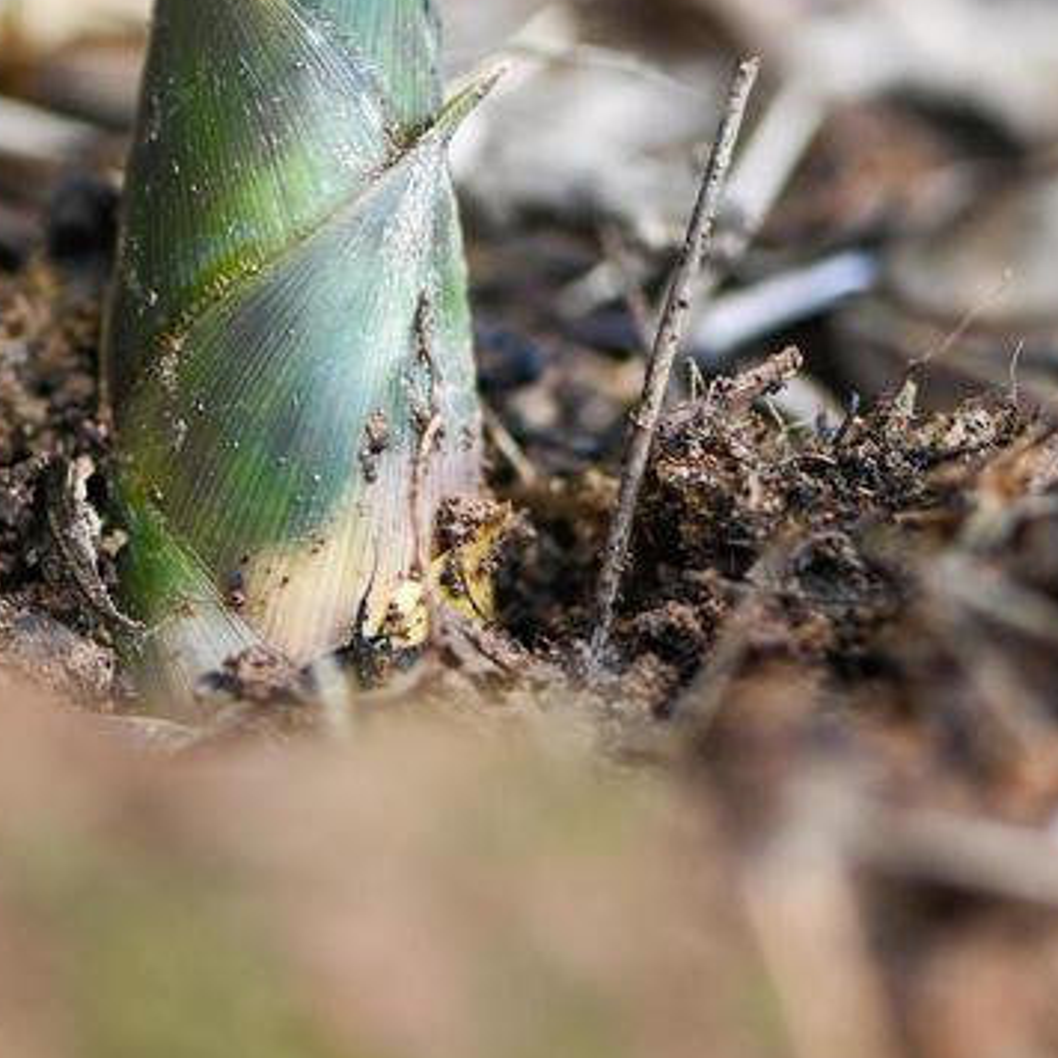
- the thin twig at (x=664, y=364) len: 0.085 meters
